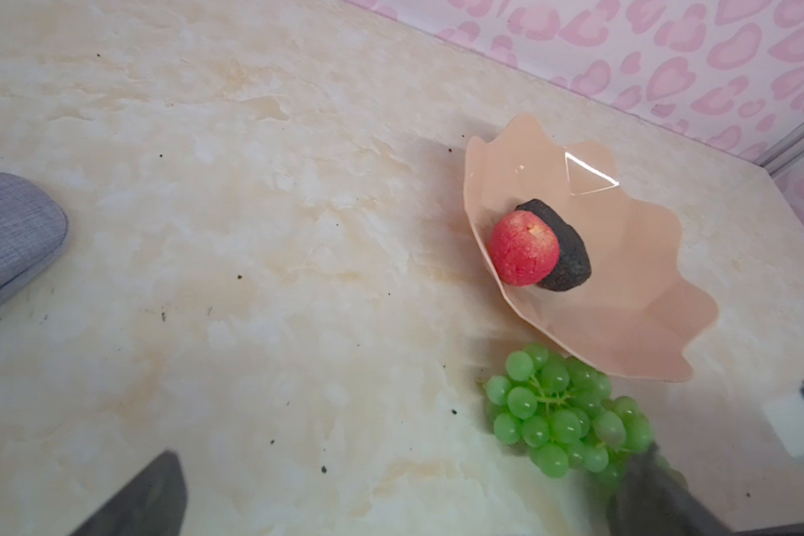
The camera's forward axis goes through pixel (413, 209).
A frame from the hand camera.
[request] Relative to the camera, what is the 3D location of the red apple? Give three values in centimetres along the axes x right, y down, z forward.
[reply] 9.5, 2.2, 35.5
